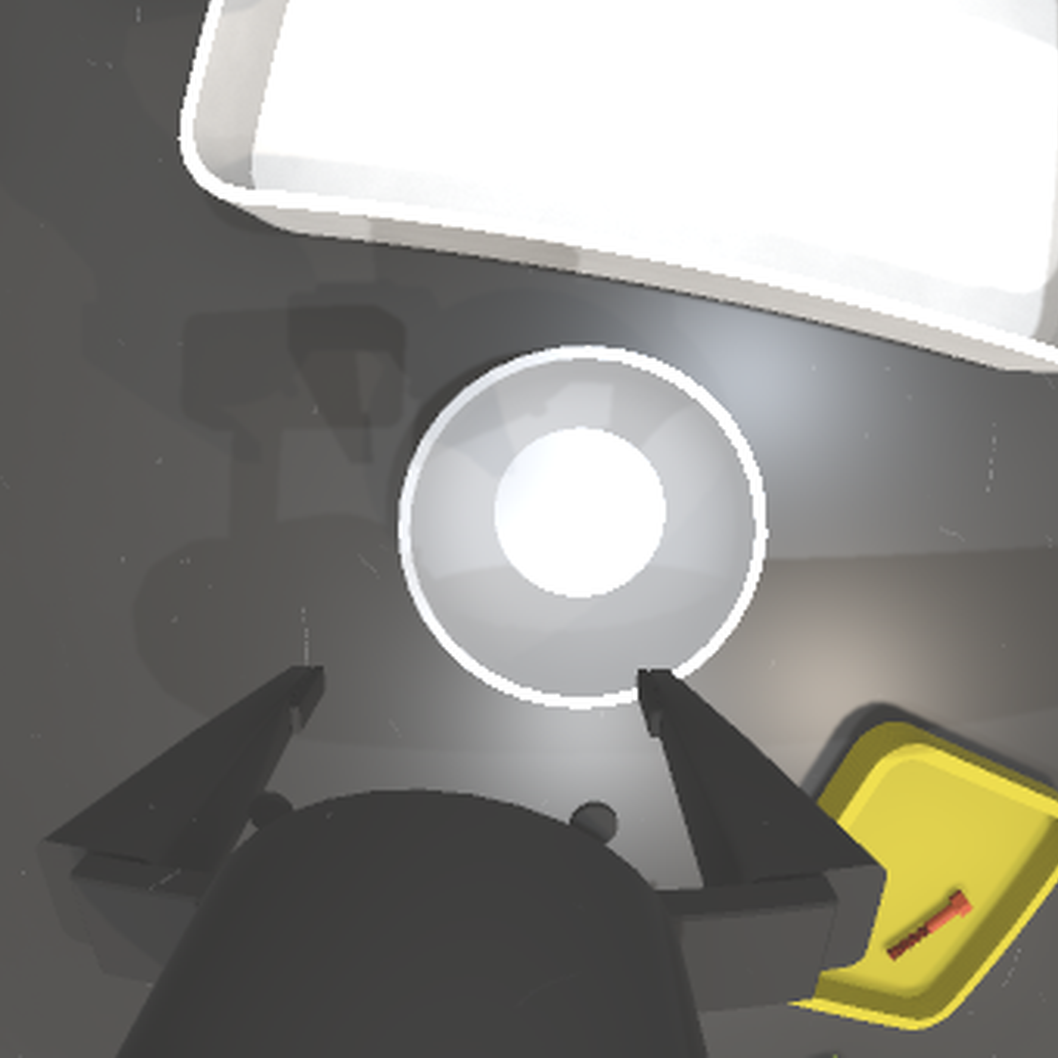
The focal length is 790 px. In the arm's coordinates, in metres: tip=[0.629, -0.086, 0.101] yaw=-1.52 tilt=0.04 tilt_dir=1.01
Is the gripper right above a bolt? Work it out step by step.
Bolt: at (931, 922)
Going straight down, the gripper lands at: (499, 592)
Offset right in the picture ≈ 0.170 m
Offset up in the picture ≈ -0.140 m
Picture right, in the arm's axes = (cos(yaw), sin(yaw)) = (cos(-1.52), sin(-1.52)) = (0.051, -0.999)
Picture up, in the arm's axes = (-sin(yaw), cos(yaw)) = (0.999, 0.051)
Move = offset right × picture right + offset up × picture up = 0.170 × (0.051, -0.999) + (-0.140) × (0.999, 0.051) = (-0.131, -0.177) m
Target = tip + move = (0.629, -0.086) + (-0.131, -0.177) = (0.498, -0.263) m
Distance to move = √((-0.131)² + (-0.177)²) = 0.220 m
Lined up (within 0.02 m)? 0.220 ≥ 0.02, so no
